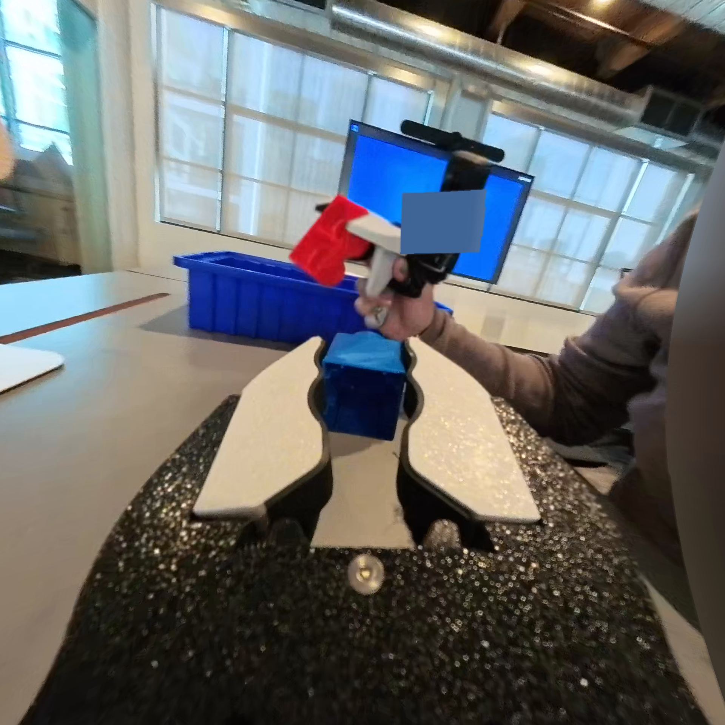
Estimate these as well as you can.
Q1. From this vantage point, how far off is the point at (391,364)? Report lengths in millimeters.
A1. roughly 117 millimeters

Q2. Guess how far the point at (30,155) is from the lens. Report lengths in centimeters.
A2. roughly 285.5 centimeters

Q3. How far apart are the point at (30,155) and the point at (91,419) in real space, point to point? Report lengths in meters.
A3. roughly 4.393 meters

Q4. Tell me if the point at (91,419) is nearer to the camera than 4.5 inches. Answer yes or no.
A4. no

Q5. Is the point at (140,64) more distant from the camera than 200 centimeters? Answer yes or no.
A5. yes

